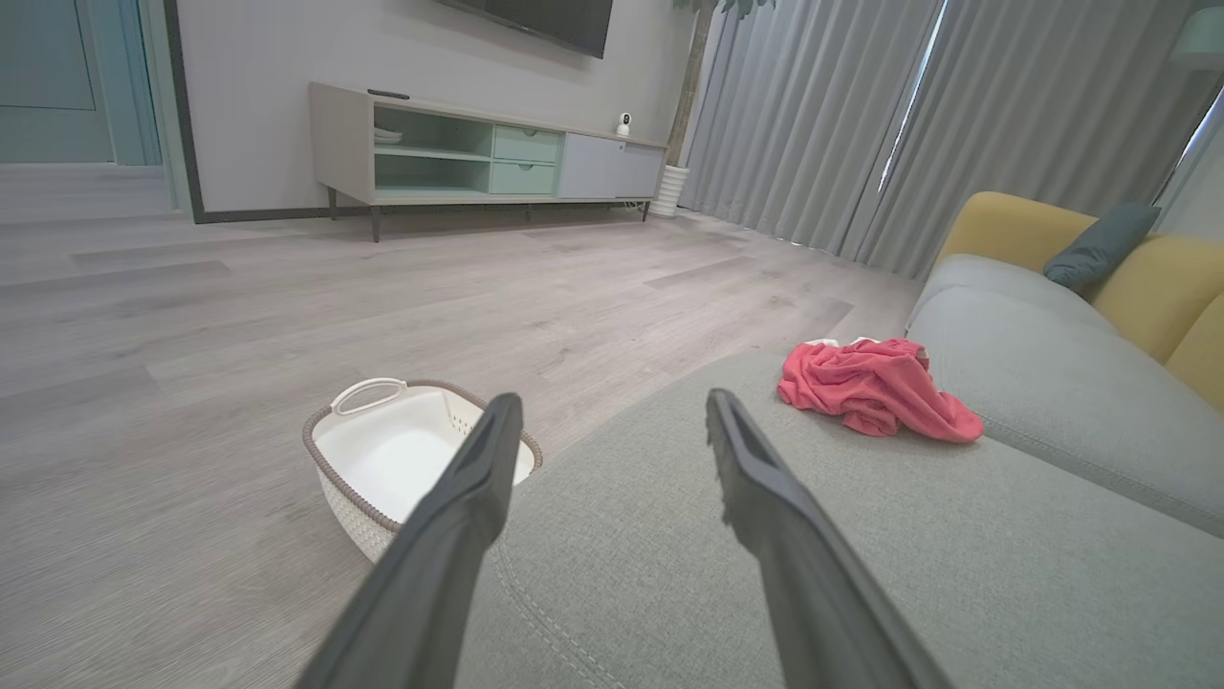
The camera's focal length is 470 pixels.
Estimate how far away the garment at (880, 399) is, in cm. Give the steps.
Real size ≈ 8.9 cm
Opposite edges: (878, 436), (885, 340)
Apparent size = √((885 − 878)² + (436 − 340)²) = 96 px
Distance = focal length × real size ÷ apparent size = 470 × 8.9 ÷ 96 = 43.6 cm
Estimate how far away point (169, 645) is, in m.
0.488
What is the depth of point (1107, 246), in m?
1.796
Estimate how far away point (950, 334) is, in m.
0.943
